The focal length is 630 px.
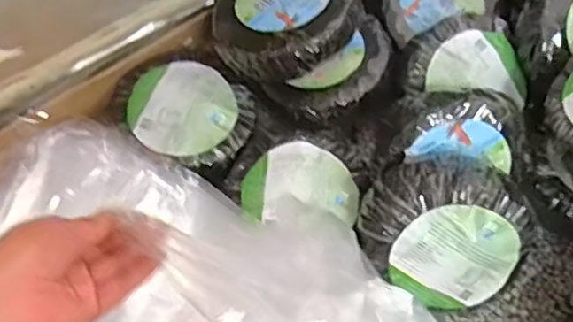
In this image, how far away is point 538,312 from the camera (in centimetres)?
84.3

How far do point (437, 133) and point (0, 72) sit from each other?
1.883 ft

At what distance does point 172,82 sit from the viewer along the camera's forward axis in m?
0.885

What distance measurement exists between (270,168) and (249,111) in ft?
0.448

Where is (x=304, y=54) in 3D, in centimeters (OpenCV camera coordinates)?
(2.3, -13.8, 81.6)

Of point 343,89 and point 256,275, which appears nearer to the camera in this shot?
point 256,275

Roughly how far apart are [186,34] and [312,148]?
0.875 feet

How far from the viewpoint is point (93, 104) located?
888 mm

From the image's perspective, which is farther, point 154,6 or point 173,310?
point 154,6

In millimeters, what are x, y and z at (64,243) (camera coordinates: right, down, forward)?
(-142, 53, 403)

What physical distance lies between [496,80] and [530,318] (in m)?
0.316

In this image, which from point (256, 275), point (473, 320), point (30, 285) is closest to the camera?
point (30, 285)

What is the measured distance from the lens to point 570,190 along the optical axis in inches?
33.41

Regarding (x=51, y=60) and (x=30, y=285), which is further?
(x=51, y=60)

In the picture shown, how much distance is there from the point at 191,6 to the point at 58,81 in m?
0.220

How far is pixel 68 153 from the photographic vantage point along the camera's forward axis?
2.733 feet

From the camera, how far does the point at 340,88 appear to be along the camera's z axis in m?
0.876

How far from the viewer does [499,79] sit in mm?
863

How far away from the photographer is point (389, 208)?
0.734 m

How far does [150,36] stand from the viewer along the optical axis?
897mm

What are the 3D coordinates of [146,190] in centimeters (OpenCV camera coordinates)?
(-18.3, 3.9, 82.4)

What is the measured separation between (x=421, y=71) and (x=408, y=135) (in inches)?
5.47

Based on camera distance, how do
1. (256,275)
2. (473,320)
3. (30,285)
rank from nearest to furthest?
(30,285) < (256,275) < (473,320)
